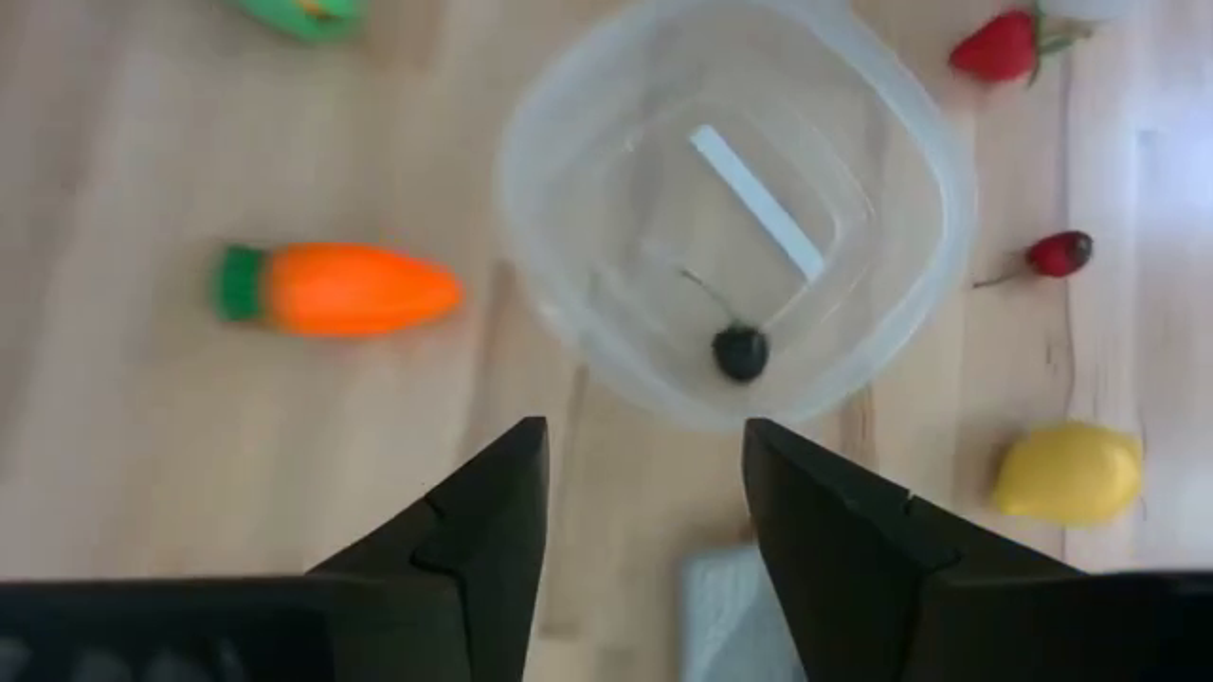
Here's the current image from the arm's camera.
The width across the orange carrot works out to 3.6 cm.
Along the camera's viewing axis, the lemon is 25.9 cm out.
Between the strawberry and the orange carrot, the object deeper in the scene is the strawberry.
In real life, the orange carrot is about 9.2 cm long.
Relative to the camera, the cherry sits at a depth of 28.4 cm.
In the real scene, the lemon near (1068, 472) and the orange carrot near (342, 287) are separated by 30.6 cm, point to point.
